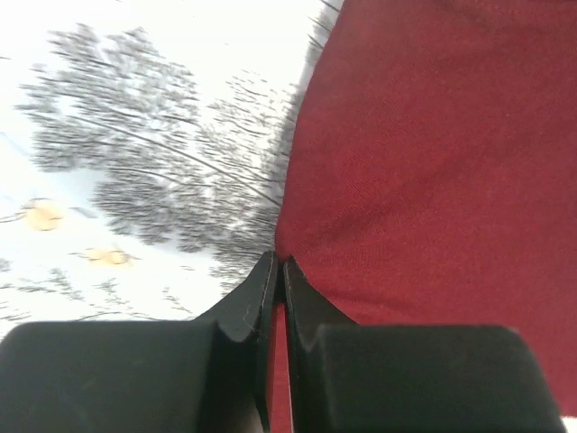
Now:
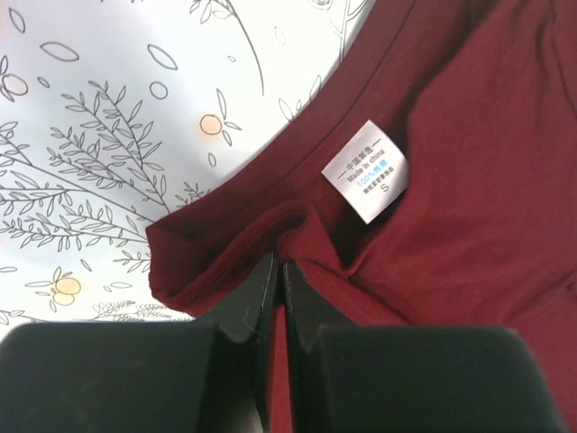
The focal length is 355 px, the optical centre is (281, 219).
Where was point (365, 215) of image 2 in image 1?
out of view
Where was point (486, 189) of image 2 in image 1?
out of view
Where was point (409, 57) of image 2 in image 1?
out of view
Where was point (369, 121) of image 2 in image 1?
out of view
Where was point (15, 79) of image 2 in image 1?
out of view
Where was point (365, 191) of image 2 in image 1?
out of view
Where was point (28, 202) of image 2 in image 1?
out of view
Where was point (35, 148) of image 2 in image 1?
out of view
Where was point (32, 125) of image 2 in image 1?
out of view
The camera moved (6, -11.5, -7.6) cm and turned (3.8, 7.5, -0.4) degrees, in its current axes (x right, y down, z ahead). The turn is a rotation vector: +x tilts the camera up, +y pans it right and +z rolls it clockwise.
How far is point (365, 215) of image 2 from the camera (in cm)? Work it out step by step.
In image 1: out of view, so can't triangulate
Depth ≈ 15.7 cm
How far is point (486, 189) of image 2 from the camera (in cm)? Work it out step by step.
In image 1: out of view, so can't triangulate
Depth ≈ 18.9 cm
